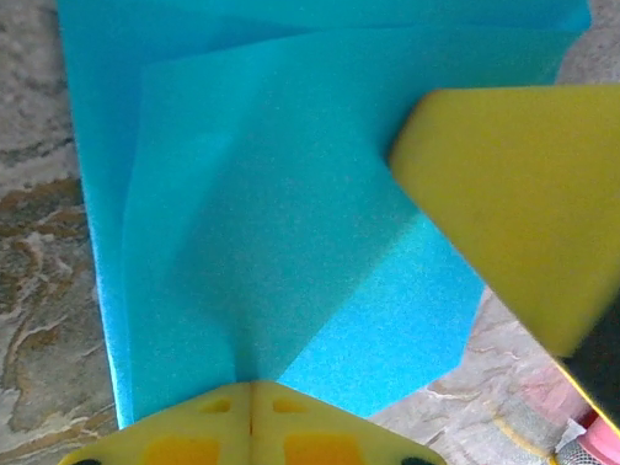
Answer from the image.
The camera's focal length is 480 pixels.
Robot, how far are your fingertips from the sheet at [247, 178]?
0.049m
